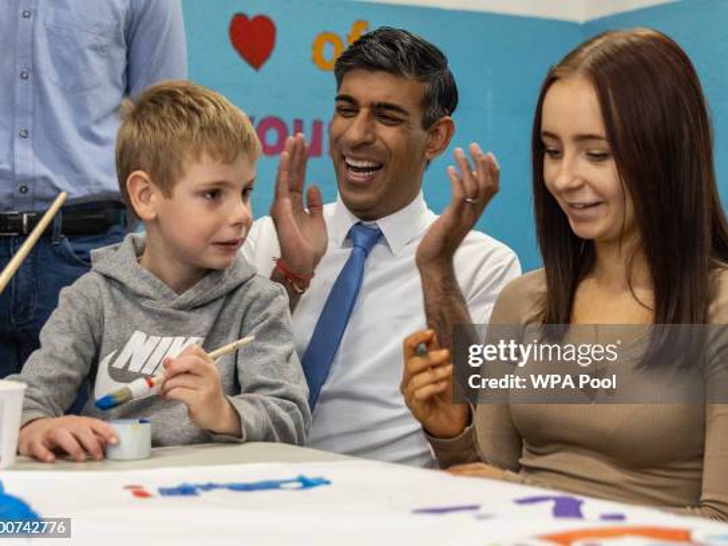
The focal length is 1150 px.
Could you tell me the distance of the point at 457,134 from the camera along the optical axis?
14.2ft

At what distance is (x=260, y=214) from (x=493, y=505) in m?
3.15

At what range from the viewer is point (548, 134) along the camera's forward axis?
151cm

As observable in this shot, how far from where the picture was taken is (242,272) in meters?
1.60

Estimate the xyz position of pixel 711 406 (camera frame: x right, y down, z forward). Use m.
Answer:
(0.41, 0.16, 1.35)

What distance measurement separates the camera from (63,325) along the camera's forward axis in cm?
151

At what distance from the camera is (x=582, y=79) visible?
4.84 ft

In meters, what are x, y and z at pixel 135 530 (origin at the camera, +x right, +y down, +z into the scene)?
(-0.16, 0.18, 0.79)

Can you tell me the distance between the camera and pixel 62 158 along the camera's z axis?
6.64 ft

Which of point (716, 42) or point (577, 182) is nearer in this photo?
point (577, 182)

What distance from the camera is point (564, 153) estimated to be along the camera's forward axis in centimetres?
149

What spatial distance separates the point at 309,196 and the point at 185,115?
1.37ft

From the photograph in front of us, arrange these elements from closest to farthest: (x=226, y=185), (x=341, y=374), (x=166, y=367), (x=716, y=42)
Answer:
(x=166, y=367), (x=226, y=185), (x=341, y=374), (x=716, y=42)

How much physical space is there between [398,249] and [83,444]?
892 mm

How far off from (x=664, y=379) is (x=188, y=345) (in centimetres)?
61

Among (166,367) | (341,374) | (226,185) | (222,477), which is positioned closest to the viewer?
(222,477)

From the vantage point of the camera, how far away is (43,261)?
193cm

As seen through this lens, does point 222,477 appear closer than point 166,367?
Yes

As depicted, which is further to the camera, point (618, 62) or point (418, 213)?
point (418, 213)

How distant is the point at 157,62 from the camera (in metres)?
2.11

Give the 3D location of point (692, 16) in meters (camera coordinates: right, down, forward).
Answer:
(1.18, -0.92, 4.10)

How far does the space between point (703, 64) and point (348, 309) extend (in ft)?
8.55

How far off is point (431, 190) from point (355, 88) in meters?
2.20
